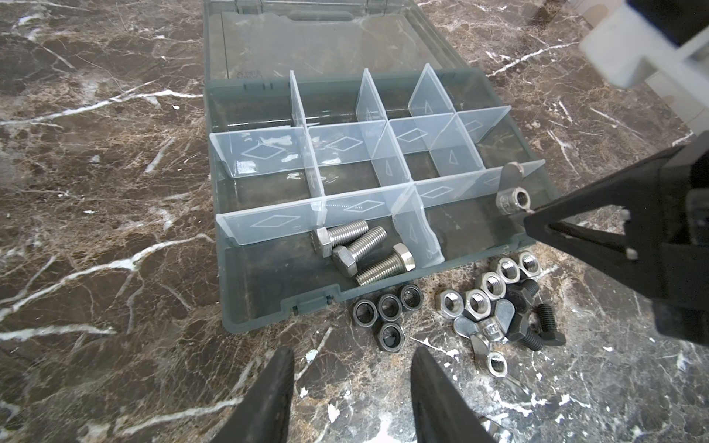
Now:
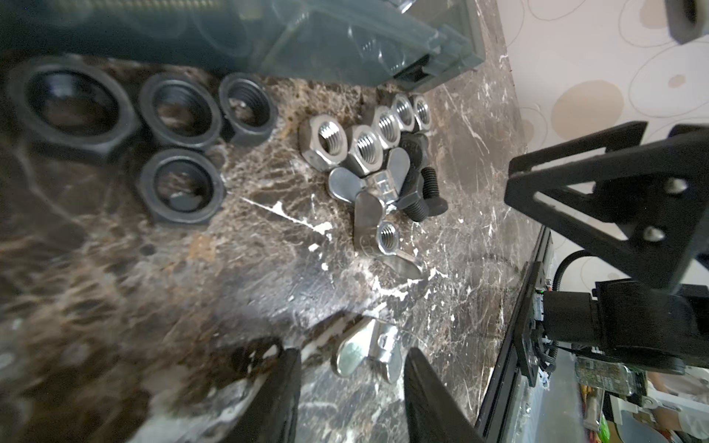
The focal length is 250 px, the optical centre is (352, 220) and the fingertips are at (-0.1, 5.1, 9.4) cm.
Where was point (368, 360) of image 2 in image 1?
out of view
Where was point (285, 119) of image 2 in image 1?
[427, 293]
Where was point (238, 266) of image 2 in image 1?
[409, 371]
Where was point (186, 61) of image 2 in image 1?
[390, 285]
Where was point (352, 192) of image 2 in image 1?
[469, 331]
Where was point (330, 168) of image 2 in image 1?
[454, 317]
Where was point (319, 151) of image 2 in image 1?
[445, 311]
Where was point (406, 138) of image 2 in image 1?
[510, 289]
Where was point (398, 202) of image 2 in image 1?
[508, 338]
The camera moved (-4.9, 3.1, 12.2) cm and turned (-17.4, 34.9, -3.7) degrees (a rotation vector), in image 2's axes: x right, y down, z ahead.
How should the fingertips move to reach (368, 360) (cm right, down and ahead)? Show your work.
Same point in image 1: out of view, so can't triangulate
Depth by eye ~ 12.9 cm
Right of the camera ~ 0.8 cm
Down from the camera ~ 6.8 cm
Offset = (right, down, depth) - fingertips = (0.8, 6.8, 12.9) - (-0.1, 5.1, 9.4) = (0.9, 1.7, 3.5) cm
Between the fingers? no
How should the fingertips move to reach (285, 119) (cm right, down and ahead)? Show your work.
Same point in image 1: (427, 293)
Lens distortion: small, but non-square pixels can throw off triangulation
Depth by eye ~ 11.1 cm
Right of the camera ~ -3.0 cm
Down from the camera ~ -4.2 cm
Offset = (right, down, depth) - fingertips = (-3.0, -4.2, 11.1) - (-0.1, 5.1, 9.4) = (-2.9, -9.3, 1.7) cm
Between the fingers? no
